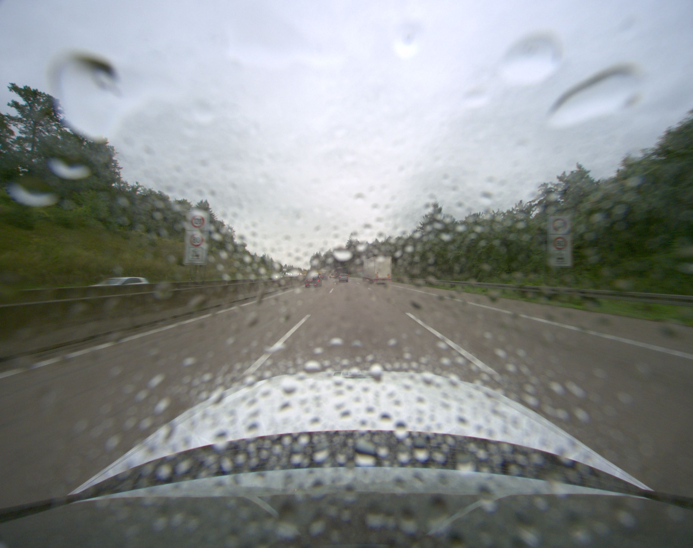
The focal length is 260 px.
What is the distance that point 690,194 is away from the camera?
10.7m

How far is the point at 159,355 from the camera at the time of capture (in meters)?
5.23

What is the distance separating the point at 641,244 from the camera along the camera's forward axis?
46.0 feet

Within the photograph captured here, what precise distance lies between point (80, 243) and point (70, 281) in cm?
1162

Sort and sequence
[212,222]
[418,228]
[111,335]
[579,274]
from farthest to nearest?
[418,228] → [579,274] → [212,222] → [111,335]

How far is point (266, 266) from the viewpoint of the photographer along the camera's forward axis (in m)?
15.1

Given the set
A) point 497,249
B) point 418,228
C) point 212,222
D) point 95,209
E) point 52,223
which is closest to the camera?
point 212,222

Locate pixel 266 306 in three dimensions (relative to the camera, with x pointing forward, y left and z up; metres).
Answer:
(13.34, 4.36, -1.74)

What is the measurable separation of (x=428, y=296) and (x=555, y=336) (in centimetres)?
1085

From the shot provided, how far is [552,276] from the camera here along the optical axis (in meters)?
19.2

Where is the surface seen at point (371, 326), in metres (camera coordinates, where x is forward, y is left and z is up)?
(7.62, -0.59, -1.56)

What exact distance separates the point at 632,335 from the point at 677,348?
1072mm

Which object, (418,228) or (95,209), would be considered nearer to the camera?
(95,209)

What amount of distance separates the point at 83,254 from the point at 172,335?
3696cm

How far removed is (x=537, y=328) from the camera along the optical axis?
694 centimetres

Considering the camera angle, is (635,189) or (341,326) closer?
(341,326)

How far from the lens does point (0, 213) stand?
30125 mm

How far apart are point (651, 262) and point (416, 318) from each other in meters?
14.0

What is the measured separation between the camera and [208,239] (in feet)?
43.9

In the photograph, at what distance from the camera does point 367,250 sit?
36797mm

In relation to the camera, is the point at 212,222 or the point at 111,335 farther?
the point at 212,222

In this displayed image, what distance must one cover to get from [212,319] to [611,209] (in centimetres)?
1986

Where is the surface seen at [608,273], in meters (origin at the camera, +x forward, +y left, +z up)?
(15.49, -15.39, -0.07)
